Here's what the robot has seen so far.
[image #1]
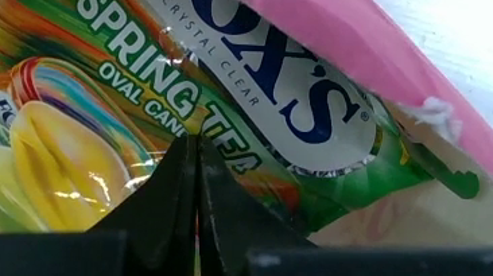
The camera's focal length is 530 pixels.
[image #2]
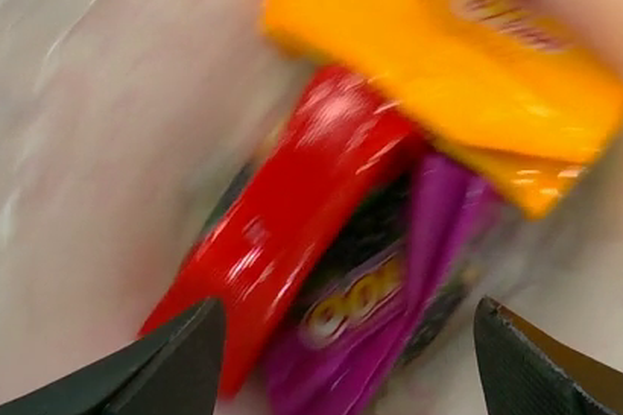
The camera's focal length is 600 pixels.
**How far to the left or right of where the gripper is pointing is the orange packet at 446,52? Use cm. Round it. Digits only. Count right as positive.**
+4

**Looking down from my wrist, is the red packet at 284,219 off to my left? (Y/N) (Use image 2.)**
Y

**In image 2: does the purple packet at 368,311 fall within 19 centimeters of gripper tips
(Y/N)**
Y

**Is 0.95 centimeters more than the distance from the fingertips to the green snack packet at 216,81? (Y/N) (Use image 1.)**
N

